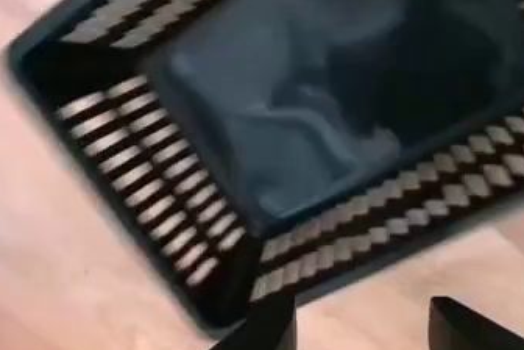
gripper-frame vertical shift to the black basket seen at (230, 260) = down by 29 millimetres
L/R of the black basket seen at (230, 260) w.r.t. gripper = left
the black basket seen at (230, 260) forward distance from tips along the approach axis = 101 millimetres
